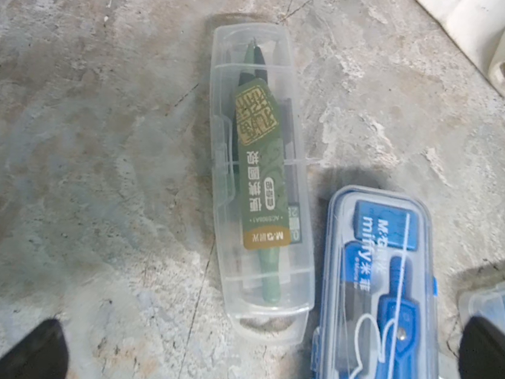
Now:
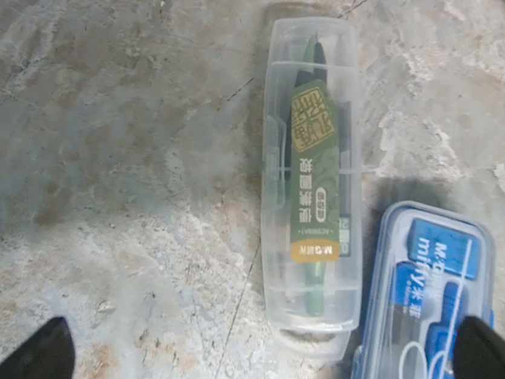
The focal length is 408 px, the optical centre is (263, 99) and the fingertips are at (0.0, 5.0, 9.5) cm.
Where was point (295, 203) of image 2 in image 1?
[245, 194]
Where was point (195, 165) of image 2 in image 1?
[146, 169]
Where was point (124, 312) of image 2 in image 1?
[81, 321]
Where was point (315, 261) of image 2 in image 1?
[268, 247]
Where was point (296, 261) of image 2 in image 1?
[250, 252]
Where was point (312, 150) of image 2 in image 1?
[257, 143]
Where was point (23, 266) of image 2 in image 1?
out of view
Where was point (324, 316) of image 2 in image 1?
[281, 303]
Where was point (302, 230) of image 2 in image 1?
[253, 219]
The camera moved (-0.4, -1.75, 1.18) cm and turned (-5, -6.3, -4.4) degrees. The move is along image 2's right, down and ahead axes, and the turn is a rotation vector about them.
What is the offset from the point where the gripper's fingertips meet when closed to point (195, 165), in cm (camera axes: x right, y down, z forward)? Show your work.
Match in image 1: (146, 169)
Lens distortion: small
Without the rotation = (146, 169) rotated by (5, 6.3, 4.4) degrees = (191, 124)
Disparity in y = 124 - 165 = -41 px
Pixels from centre = 124 - 99 = 25 px
Depth = (focal length * move down - pixels from centre * move ahead) / disparity = (408 * (-1.75) - 25 * 1.18) / (-41) = (-714 - 29.5) / (-41) = -743.5 / (-41) = 18.1 cm
Right of the camera ≈ -3.0 cm
Down from the camera ≈ 2.7 cm
Offset = (right, down, depth) - fingertips = (-3.0, 2.7, 18.1) - (0.0, 5.0, 9.5) = (-3.0, -2.3, 8.6) cm
Between the fingers? no
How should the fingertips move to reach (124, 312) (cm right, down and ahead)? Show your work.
Match in image 1: (81, 321)
Lens distortion: small
Without the rotation = (81, 321) rotated by (5, 6.3, 4.4) degrees = (125, 257)
Disparity in y = 257 - 312 = -55 px
Pixels from centre = 257 - 99 = 158 px
Depth = (focal length * move down - pixels from centre * move ahead) / disparity = (408 * (-1.75) - 158 * 1.18) / (-55) = (-714 - 186.44) / (-55) = -900.44 / (-55) = 16.4 cm
Right of the camera ≈ -5.6 cm
Down from the camera ≈ 8.0 cm
Offset = (right, down, depth) - fingertips = (-5.6, 8.0, 16.4) - (0.0, 5.0, 9.5) = (-5.6, 3.0, 6.9) cm
Between the fingers? no
